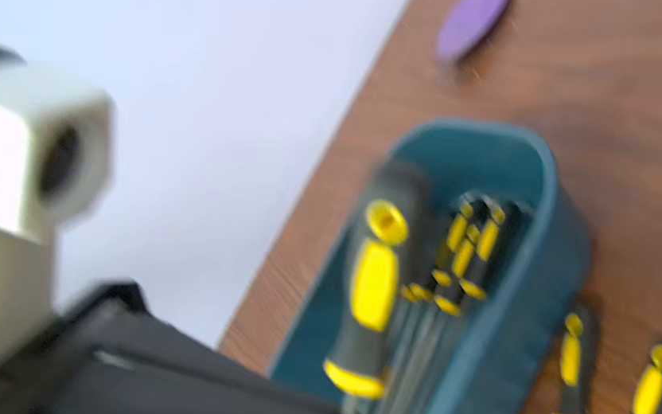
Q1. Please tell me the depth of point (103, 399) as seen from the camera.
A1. ~155 mm

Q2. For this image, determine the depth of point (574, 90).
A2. ~367 mm

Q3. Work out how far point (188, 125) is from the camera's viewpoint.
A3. ~643 mm

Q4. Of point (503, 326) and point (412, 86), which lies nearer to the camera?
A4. point (503, 326)

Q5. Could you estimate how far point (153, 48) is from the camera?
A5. ~622 mm

